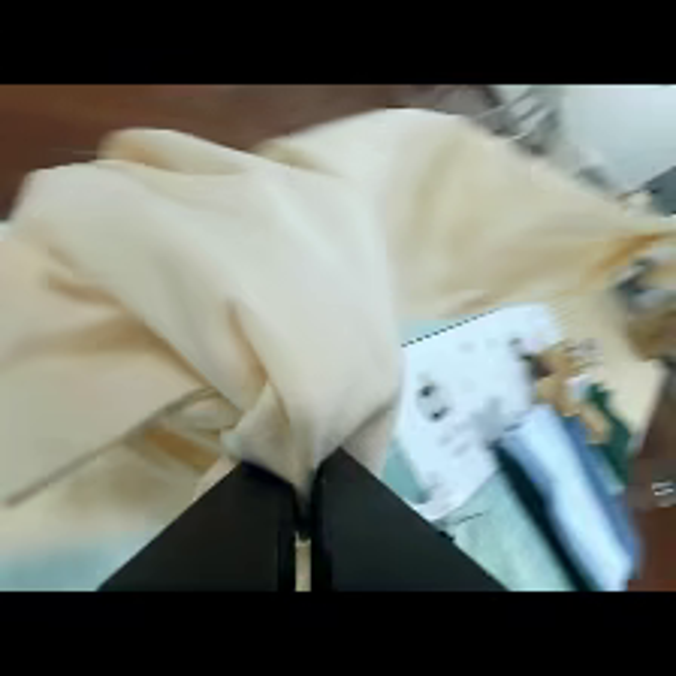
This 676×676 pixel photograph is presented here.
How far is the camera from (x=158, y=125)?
90.9 cm

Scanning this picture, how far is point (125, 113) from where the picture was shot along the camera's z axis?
87.2 centimetres

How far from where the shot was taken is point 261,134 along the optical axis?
1089 mm
